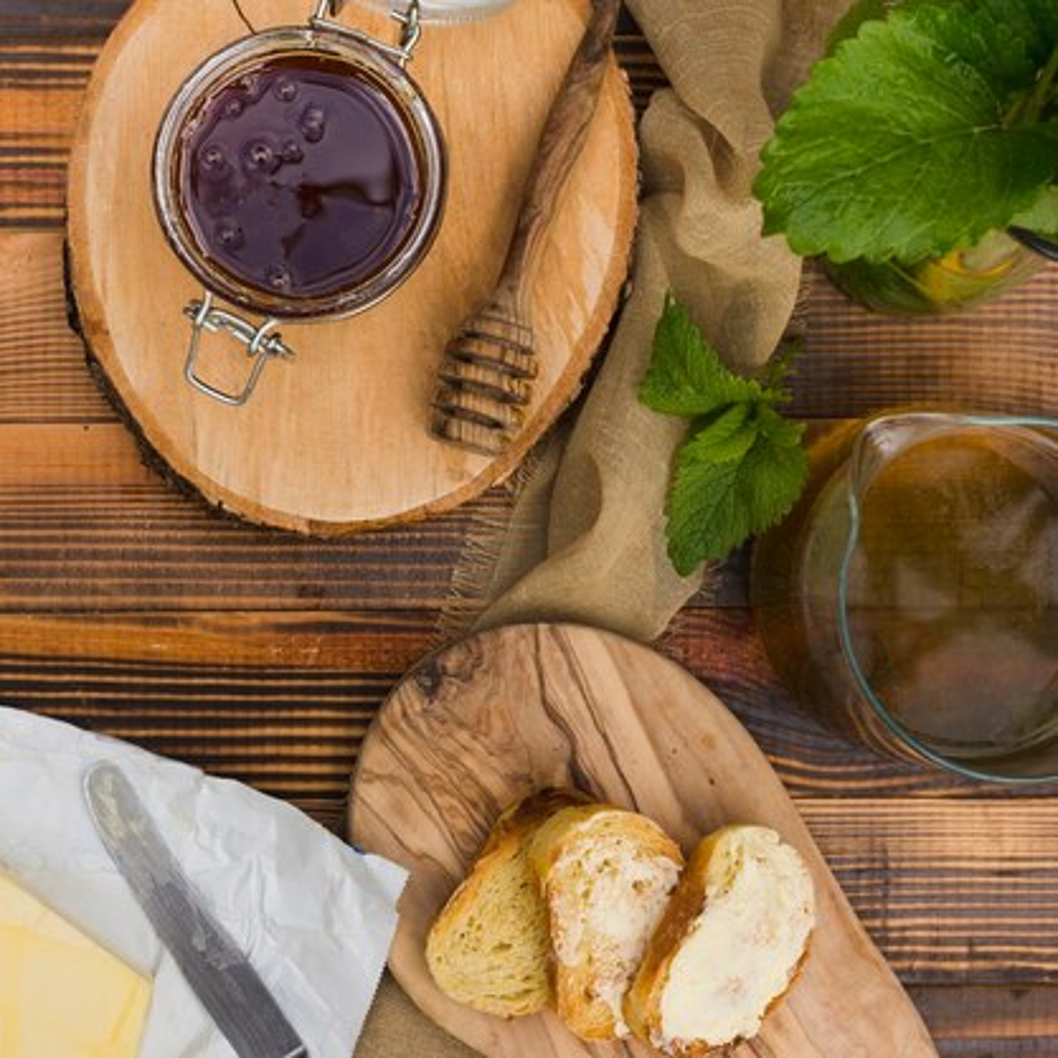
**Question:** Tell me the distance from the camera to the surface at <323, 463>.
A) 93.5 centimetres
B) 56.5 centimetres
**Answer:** A

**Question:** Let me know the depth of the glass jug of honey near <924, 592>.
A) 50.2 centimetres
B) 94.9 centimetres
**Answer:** B

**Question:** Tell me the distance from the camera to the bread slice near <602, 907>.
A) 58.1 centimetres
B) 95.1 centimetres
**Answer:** B

